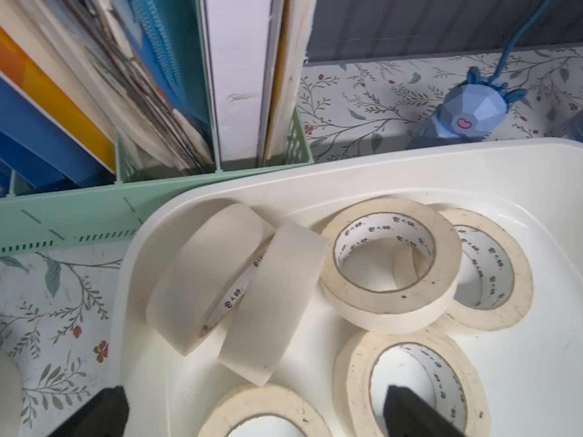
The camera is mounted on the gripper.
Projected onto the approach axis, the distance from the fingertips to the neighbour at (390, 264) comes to 193 mm.
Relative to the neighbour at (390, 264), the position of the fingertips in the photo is lower.
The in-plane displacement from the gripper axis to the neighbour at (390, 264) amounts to 149 mm right and 63 mm down.
